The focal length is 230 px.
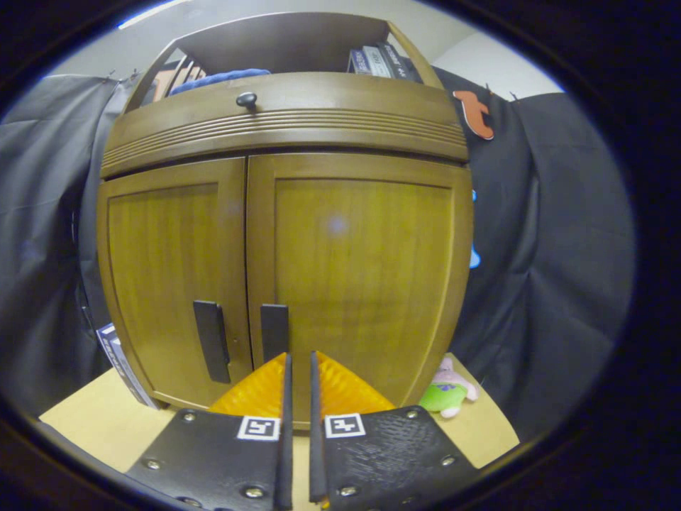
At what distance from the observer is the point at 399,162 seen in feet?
0.761

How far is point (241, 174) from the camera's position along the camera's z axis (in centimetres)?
21.9

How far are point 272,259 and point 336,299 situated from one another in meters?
0.089

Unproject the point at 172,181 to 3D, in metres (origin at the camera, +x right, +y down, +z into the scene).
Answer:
(-0.199, -0.107, 0.206)

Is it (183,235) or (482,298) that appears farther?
(482,298)

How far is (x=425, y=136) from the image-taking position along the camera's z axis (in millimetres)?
232

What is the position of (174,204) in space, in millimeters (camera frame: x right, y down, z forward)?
(-198, -73, 215)

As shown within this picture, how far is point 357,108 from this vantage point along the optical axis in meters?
0.223

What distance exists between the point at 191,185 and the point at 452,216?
312 millimetres

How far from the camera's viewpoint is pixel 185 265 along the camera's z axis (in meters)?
0.231

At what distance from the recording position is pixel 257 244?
23.5 centimetres

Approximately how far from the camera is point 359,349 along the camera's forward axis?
0.268 m

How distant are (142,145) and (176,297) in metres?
0.255

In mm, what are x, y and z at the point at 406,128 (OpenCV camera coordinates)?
(89, -173, 231)

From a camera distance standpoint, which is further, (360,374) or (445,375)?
(445,375)

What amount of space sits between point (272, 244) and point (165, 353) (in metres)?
0.276

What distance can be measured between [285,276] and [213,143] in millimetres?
201

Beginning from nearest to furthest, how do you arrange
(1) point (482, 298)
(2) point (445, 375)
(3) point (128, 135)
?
1. (3) point (128, 135)
2. (2) point (445, 375)
3. (1) point (482, 298)

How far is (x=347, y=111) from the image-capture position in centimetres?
22.2

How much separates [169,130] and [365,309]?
1.220 feet

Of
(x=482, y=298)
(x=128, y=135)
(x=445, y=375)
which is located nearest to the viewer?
(x=128, y=135)

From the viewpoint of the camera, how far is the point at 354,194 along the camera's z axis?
0.236 metres

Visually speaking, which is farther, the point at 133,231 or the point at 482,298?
the point at 482,298
